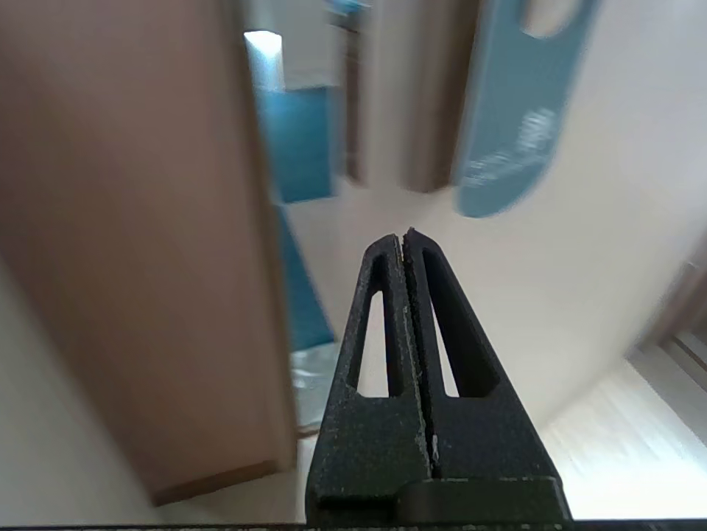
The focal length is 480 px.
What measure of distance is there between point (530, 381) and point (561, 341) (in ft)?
0.308

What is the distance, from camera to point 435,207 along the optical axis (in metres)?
0.435

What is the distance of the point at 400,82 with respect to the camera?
34.2cm

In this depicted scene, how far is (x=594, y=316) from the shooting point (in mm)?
874

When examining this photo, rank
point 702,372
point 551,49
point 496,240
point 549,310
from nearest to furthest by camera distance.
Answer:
point 551,49 < point 496,240 < point 549,310 < point 702,372

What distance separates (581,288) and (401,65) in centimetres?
56.4

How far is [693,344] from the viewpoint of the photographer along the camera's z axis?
3.798 feet

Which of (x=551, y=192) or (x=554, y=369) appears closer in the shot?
(x=551, y=192)

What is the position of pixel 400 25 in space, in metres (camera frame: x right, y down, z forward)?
(0.031, -0.159, 0.319)

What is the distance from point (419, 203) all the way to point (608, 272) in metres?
0.510

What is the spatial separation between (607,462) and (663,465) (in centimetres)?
12.3

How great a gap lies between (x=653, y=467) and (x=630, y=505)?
0.111 meters

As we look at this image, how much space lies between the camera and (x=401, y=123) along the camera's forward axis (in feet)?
1.192

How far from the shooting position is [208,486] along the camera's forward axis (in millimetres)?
1010

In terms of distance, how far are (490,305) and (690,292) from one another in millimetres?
777

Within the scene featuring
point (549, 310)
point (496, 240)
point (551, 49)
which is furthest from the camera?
point (549, 310)

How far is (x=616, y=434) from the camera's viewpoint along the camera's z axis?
1.063 m

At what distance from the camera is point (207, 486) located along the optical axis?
1.010 metres

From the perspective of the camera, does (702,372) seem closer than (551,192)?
No

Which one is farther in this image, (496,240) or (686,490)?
(686,490)

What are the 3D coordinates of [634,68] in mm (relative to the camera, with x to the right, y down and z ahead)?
(279, -196, 474)

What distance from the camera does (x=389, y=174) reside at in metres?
0.396

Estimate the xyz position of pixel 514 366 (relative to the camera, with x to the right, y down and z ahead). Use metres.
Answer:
(0.263, 0.165, 0.781)
